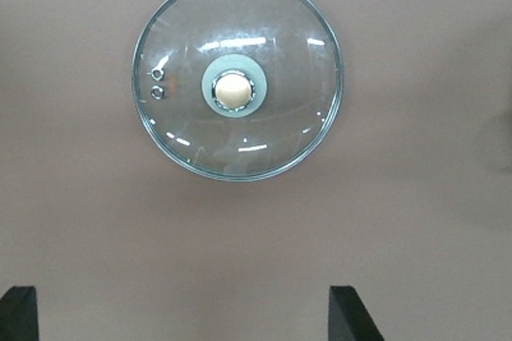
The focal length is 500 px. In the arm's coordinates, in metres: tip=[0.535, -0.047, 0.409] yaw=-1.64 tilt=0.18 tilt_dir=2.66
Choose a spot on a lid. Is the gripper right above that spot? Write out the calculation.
Lid: pixel (239, 63)
Going straight down, the gripper lands at: (231, 81)
Gap right in the picture ≈ 0.008 m
Gap up in the picture ≈ 0.016 m
Picture right, in the arm's axes = (cos(yaw), sin(yaw)) = (cos(-1.64), sin(-1.64)) = (-0.069, -0.998)
Picture up, in the arm's axes = (-sin(yaw), cos(yaw)) = (0.998, -0.069)
Move = gap right · picture right + gap up · picture up = 0.008 · (-0.069, -0.998) + 0.016 · (0.998, -0.069) = (0.015, -0.009) m
New position = tip + move = (0.535, -0.047) + (0.015, -0.009) = (0.550, -0.056) m
Distance to move = √(0.015² + (-0.009)²) = 0.017 m
Lined up (within 0.02 m)? 0.017 < 0.02, so yes
